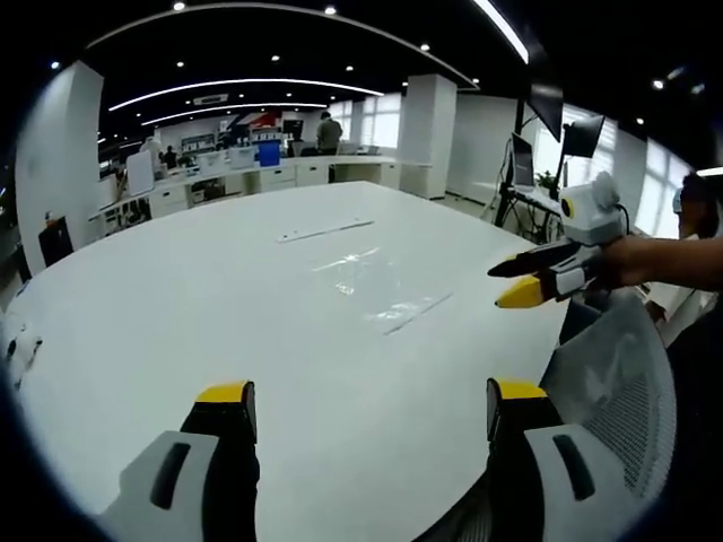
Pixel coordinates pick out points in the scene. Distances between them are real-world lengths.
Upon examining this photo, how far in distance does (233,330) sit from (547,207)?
1.09 meters

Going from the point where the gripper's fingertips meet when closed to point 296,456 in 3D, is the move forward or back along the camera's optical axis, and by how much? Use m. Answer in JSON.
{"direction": "forward", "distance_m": 0.042}

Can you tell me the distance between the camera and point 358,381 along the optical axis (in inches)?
9.97

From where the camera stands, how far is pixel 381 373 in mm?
265

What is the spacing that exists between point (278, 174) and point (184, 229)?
5.812 feet

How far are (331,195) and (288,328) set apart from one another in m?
0.81

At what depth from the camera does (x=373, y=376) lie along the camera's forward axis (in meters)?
0.26

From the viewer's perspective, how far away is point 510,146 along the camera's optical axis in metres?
0.74

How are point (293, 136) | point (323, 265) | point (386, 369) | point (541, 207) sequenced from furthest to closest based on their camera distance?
point (293, 136) → point (541, 207) → point (323, 265) → point (386, 369)

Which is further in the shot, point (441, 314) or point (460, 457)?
point (441, 314)

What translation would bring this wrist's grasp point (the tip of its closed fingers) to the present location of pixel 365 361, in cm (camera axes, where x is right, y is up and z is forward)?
(-0.1, -5.8, 15.4)

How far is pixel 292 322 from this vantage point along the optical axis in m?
0.33

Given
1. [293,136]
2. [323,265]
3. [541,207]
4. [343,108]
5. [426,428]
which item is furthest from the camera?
[343,108]

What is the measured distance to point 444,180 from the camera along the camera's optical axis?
4184mm

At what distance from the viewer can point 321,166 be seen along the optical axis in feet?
7.87

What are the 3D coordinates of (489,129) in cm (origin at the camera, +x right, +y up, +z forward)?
(240.2, 283.4, 368.6)

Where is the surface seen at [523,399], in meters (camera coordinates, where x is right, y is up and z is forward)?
(0.066, -0.054, 0.076)

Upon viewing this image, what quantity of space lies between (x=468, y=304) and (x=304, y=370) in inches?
11.45

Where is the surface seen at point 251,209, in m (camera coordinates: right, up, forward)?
(-0.431, 0.231, 0.788)

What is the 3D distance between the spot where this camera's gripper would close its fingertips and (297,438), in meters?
0.14

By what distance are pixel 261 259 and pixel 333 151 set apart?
3761 millimetres

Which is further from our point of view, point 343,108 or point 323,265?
point 343,108

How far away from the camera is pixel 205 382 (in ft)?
0.70

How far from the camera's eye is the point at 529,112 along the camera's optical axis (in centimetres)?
290.2

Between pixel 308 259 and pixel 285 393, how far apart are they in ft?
1.02

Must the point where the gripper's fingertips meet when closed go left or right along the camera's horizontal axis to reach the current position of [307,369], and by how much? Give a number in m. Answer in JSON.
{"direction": "left", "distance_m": 0.069}

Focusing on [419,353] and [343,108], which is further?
[343,108]
